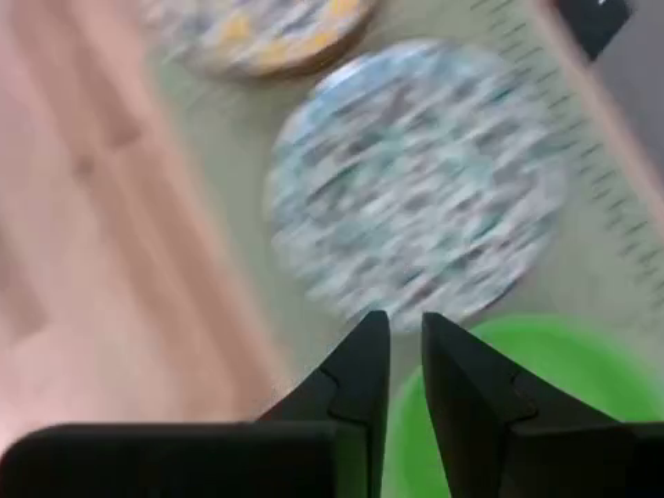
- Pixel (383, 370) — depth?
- 0.077 metres.
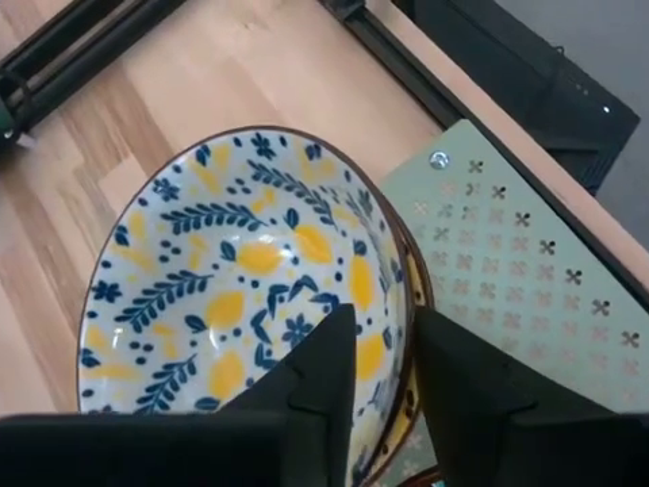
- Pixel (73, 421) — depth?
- 0.036 metres.
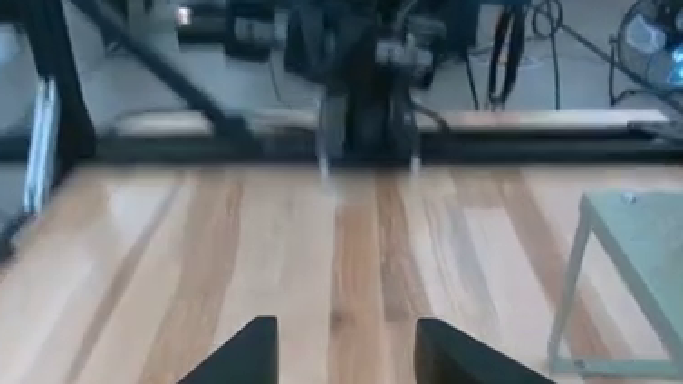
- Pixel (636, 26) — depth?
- 3.742 metres.
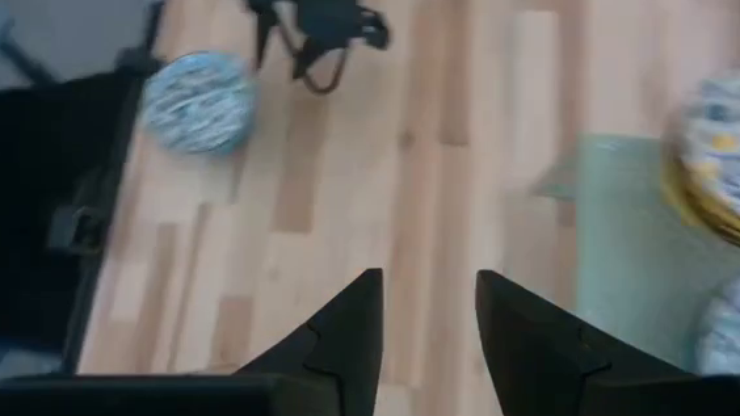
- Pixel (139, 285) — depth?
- 0.474 metres.
